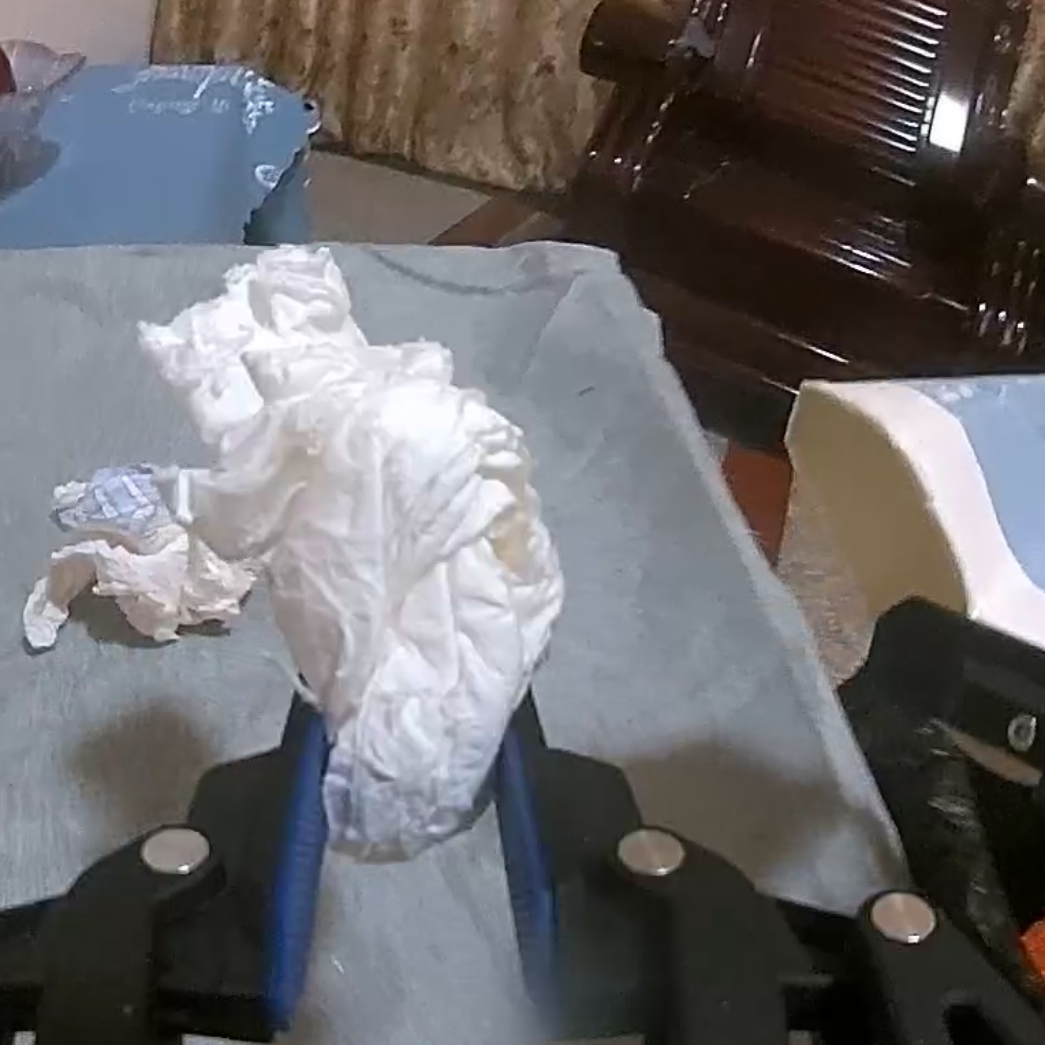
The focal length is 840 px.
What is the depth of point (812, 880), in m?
0.215
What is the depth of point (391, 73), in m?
2.093
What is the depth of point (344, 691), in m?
0.108
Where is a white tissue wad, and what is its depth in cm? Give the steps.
Location: (372, 481)
Edge pixels: (269, 584), (530, 469)
Size in the image = √((530 − 269)² + (584 − 469)²) = 285 px
Physical size ≈ 4.0 cm
Distance from the camera = focal length × physical size / size in the image = 840 × 4.0 / 285 = 11.8 cm
